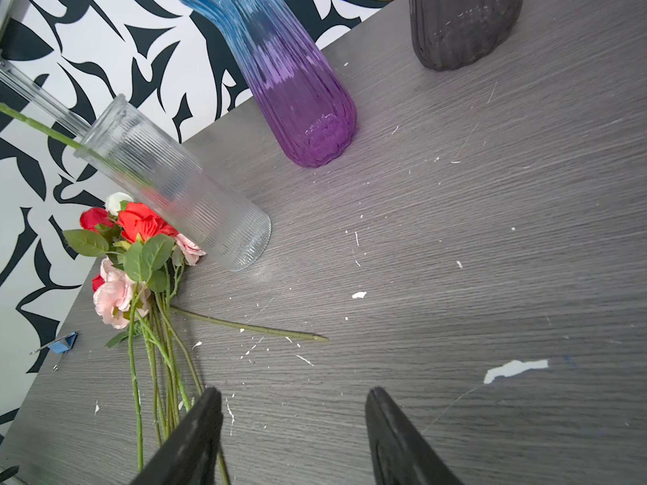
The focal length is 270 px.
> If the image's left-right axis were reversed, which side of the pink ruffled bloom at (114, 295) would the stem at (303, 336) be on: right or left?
Left
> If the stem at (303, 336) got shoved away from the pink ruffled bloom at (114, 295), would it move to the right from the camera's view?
Yes
